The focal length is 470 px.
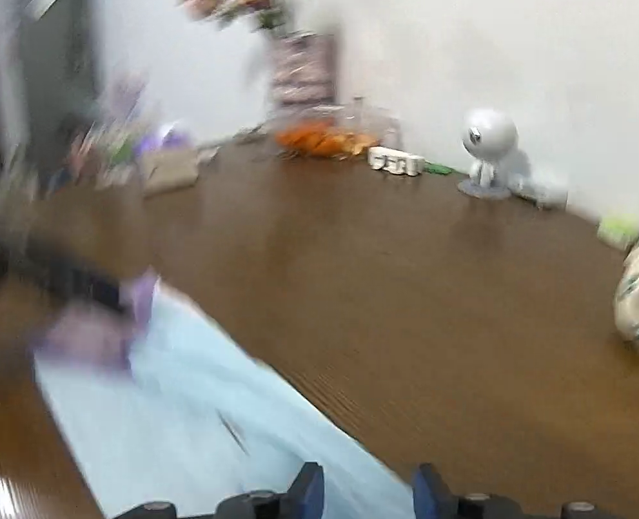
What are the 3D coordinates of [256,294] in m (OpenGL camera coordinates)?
(-0.055, -0.029, -0.414)

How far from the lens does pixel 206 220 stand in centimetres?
56.3

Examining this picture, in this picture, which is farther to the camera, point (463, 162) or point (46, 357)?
point (463, 162)

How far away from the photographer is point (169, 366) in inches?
12.81

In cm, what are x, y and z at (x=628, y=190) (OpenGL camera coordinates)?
(44.7, 12.4, -60.0)

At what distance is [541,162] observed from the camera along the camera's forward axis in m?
0.722

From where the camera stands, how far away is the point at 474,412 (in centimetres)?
28.6

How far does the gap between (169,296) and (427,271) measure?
0.241 m

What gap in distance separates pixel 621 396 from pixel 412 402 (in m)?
0.164

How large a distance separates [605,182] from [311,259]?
18.96 inches

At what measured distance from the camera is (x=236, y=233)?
527 millimetres

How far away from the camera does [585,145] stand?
64.6cm

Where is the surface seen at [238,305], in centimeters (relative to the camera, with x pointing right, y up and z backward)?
(-6.8, -3.7, -39.9)

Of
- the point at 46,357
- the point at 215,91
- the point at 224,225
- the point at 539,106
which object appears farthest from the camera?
the point at 215,91

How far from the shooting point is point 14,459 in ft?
0.803

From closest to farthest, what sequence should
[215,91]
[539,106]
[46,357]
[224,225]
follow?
[46,357], [224,225], [539,106], [215,91]

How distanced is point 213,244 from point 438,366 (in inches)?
11.08

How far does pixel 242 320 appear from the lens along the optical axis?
379 millimetres

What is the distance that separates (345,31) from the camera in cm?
102.9

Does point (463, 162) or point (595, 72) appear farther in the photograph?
point (463, 162)

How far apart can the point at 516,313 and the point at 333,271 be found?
0.172m

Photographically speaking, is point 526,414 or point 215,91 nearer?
point 526,414

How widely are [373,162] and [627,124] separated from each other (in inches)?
15.95
